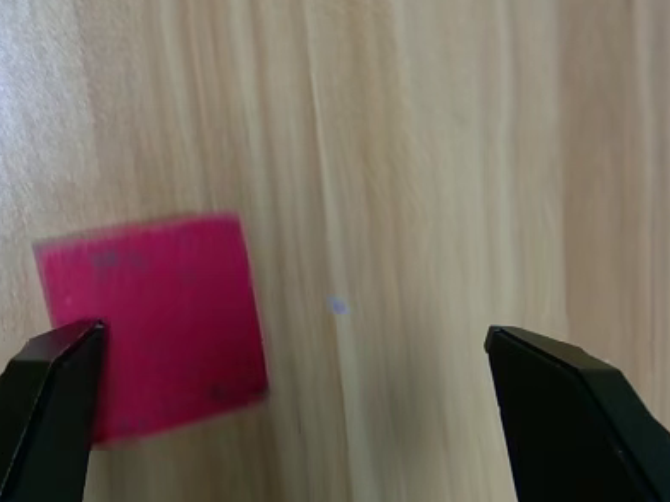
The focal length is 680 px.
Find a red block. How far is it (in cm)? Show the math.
Location: (166, 284)
Edges: (135, 226), (180, 424)
Apparent size = √((180 − 135)² + (424 − 226)²) = 203 px
True size ≈ 4.6 cm
Distance = focal length × true size ÷ apparent size = 680 × 4.6 ÷ 203 = 15.4 cm
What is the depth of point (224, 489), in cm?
17.6
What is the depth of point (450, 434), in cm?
19.3
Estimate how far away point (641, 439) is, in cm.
8.8
